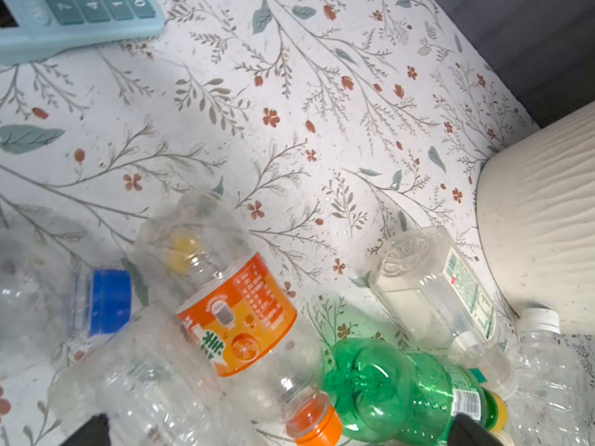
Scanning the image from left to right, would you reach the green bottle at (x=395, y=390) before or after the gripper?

after

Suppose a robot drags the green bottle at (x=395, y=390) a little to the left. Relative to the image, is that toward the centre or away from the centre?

toward the centre

